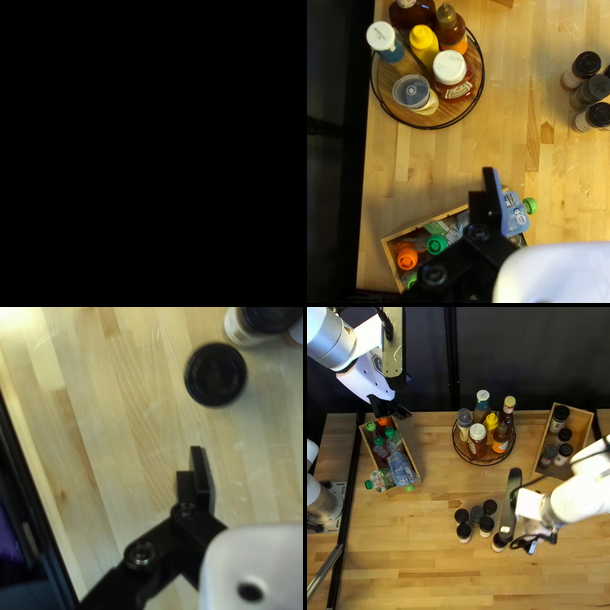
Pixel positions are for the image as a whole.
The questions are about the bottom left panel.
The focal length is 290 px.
the jar seen at x=215, y=376_width - 4.4 cm
